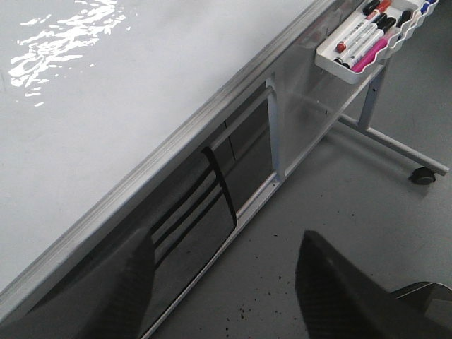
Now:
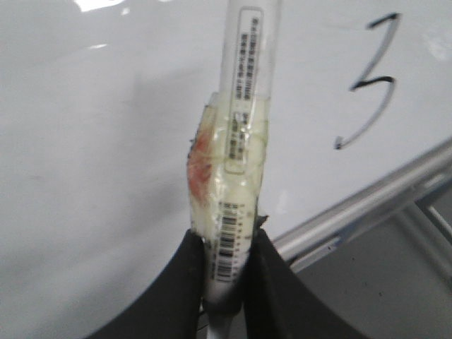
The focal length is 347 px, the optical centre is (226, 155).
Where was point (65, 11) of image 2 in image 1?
out of view
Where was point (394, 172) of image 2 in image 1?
[223, 88]
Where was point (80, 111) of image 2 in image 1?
out of view
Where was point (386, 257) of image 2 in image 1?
[350, 183]
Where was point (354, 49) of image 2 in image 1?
[143, 16]
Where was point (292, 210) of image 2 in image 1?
[154, 134]
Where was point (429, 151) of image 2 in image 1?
[244, 66]
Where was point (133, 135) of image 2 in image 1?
[9, 112]
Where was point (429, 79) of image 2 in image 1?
[214, 18]
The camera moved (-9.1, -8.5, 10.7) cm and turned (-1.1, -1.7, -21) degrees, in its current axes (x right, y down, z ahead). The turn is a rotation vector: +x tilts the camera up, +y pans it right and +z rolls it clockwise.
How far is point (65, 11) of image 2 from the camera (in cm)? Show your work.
Match in image 1: out of view, so can't triangulate
Estimated depth ≈ 14.1 cm
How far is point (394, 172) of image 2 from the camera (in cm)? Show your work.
Match in image 1: (223, 88)
Lens distortion: small
Corrected for the turn = (223, 88) rotated by (1.1, 1.7, 21) degrees = (259, 86)
Parallax in x = 259 - 394 = -135 px
Pixels from centre = 259 - 226 = 33 px
Depth = (focal length · move right - pixels from centre · move ahead) / parallax = (347 · (-9.1) - 33 · 10.7) / (-135) = (-3157.7 - 353.1) / (-135) = -3510.8 / (-135) = 26.0 cm
